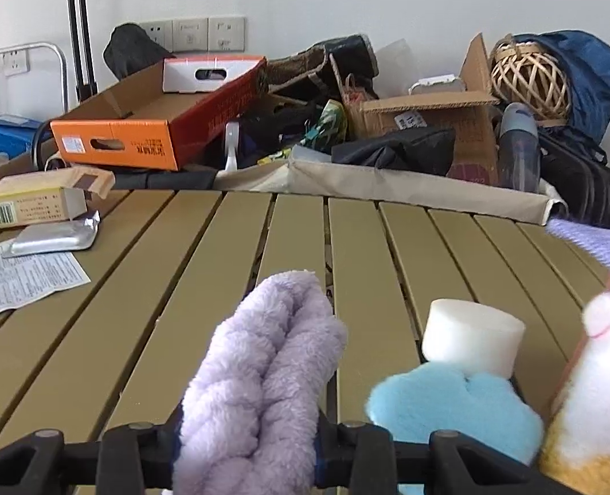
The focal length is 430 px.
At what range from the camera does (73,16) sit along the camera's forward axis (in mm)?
658

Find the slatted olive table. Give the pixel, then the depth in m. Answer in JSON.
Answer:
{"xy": [137, 274], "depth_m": 0.328}

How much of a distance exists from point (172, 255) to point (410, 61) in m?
0.71

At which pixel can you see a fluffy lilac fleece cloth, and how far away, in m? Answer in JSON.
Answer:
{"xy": [263, 389], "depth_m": 0.112}

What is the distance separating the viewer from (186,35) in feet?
3.02

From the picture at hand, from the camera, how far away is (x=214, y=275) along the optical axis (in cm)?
33.6

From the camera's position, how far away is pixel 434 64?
0.94m

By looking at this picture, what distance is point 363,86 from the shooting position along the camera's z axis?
2.763 ft

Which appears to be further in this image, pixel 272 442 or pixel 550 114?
pixel 550 114

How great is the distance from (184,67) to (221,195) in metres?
0.45

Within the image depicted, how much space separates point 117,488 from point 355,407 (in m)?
0.17

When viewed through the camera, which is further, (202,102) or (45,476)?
(202,102)

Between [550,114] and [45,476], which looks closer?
[45,476]

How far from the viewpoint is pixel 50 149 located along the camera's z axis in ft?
1.95

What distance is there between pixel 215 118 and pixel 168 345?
1.428 ft

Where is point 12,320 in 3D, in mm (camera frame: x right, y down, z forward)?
(-214, 49, 260)

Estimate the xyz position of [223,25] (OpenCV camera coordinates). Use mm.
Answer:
(-176, -540, 919)

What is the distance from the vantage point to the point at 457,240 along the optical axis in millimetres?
430

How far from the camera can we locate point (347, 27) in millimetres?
915
